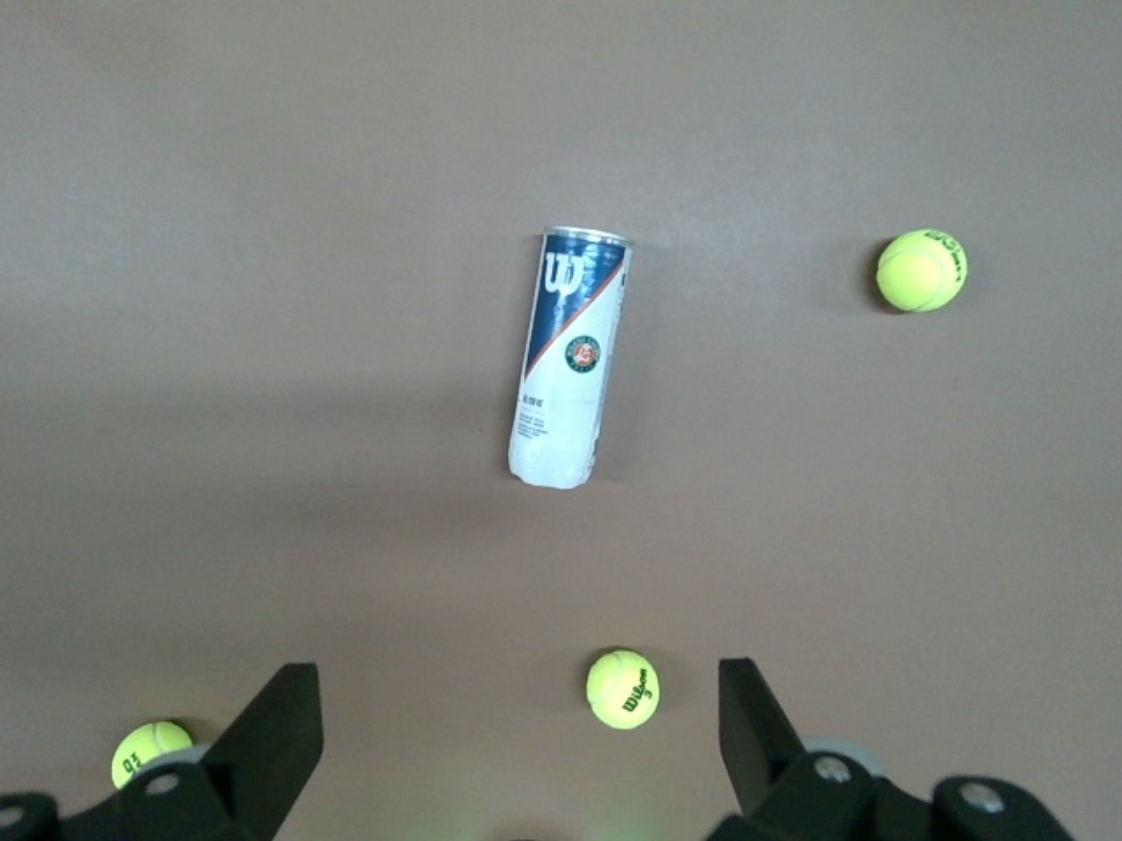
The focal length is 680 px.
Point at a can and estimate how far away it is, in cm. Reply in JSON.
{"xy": [582, 270], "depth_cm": 53.0}
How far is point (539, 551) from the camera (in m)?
0.644
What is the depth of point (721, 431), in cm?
62.0
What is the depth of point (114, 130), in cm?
57.5
